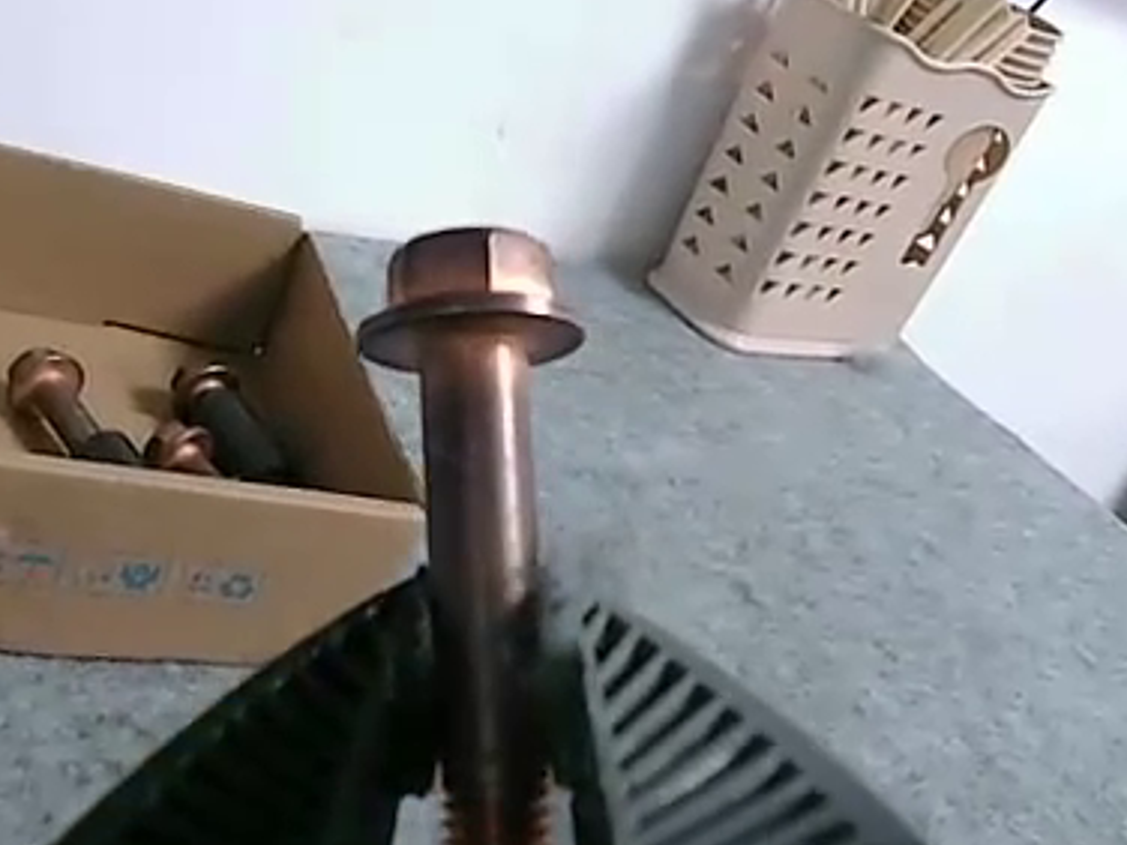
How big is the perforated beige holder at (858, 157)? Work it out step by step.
Real span ≈ 15.4 cm
Edges: (770, 353), (913, 45)
Span in pixels = √((913 - 770)² + (353 - 45)²) = 340 px
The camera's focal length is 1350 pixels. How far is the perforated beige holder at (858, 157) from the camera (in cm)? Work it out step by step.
Depth = focal length × real span / span in pixels = 1350 × 15.4 / 340 = 61.1 cm
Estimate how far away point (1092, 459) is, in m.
1.098
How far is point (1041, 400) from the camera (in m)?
0.989
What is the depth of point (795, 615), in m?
0.450
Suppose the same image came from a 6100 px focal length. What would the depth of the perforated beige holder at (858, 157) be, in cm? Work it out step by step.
Depth = focal length × real span / span in pixels = 6100 × 15.4 / 340 = 276.3 cm
